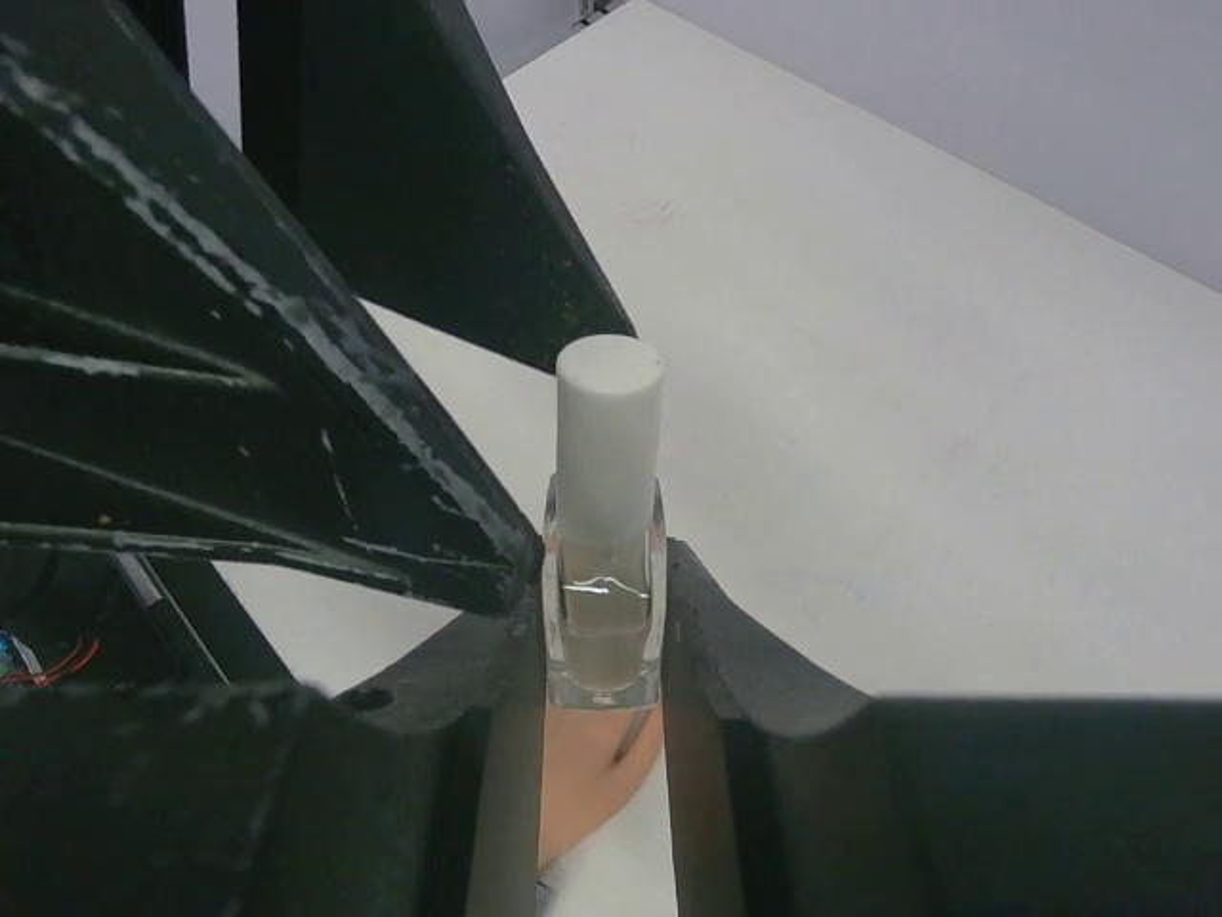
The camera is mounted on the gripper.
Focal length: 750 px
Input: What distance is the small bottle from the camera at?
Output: The depth of the small bottle is 116 millimetres.
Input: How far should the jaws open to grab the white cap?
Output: In reality, the white cap is 15 millimetres wide.
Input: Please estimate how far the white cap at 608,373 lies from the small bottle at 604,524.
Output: The distance of the white cap at 608,373 from the small bottle at 604,524 is about 24 millimetres.
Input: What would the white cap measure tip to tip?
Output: End to end, the white cap spans about 32 millimetres.
